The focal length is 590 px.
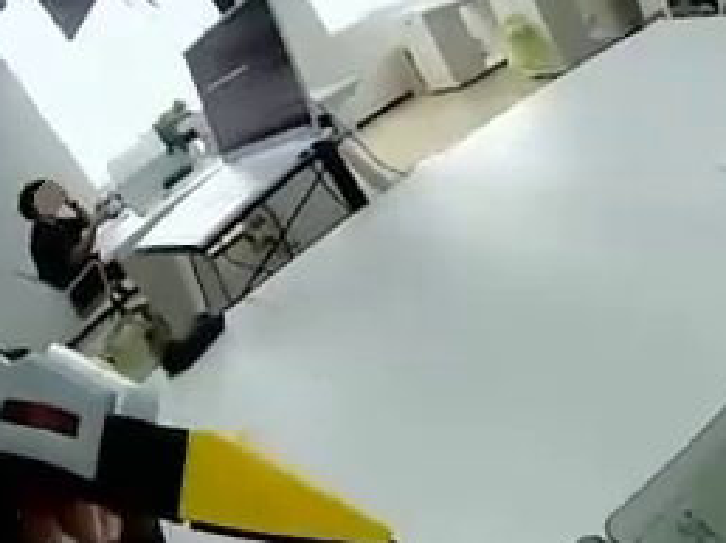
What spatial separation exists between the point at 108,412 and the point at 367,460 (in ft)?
0.957

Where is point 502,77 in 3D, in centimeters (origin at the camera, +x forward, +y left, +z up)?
(407.6, -99.3, 143.4)

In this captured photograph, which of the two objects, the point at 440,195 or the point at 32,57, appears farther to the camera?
the point at 32,57

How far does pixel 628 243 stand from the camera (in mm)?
455

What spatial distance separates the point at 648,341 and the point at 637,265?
9.1 cm

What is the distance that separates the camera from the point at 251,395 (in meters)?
0.556

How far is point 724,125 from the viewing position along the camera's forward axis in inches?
21.57

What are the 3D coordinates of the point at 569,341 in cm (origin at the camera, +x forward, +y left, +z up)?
(39.1, -14.2, -4.4)

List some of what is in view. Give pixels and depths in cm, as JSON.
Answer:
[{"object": "white table", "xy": [654, 260], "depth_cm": 42.1}]

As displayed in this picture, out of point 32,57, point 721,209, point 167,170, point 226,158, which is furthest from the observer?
point 32,57

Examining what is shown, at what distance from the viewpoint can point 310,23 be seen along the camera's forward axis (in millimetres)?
4148

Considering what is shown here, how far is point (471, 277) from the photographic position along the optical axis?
1.745ft

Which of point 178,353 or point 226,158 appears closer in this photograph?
point 178,353

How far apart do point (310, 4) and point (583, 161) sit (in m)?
4.008

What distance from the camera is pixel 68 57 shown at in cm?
349.2

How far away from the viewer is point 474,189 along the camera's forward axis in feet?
2.320

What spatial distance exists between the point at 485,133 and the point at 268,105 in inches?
12.95

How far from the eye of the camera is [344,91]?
93.94 inches
